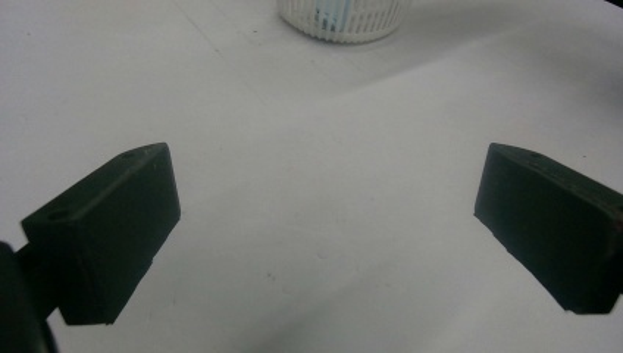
How distant is the spot at (x=150, y=239) from the spot at (x=334, y=312) (cm)?
Answer: About 9.4 cm apart.
Which object, the spot at (x=74, y=100) or the spot at (x=353, y=278), has more distance to the camera?
Answer: The spot at (x=74, y=100) sits farther back.
between the spot at (x=65, y=113) and the spot at (x=334, y=312) which is further from camera
Answer: The spot at (x=65, y=113) is farther.
Depth-wise, which is further back, the spot at (x=135, y=224) or the spot at (x=391, y=300)?
Answer: The spot at (x=391, y=300), it's more distant.
Need depth of the spot at (x=150, y=239) from the camera. Measure in cm.
Answer: 7.6 cm, roughly.
Judging from the image, how far is the spot at (x=74, y=100) from the spot at (x=135, y=224) (cm)?
Answer: About 17.2 cm apart.
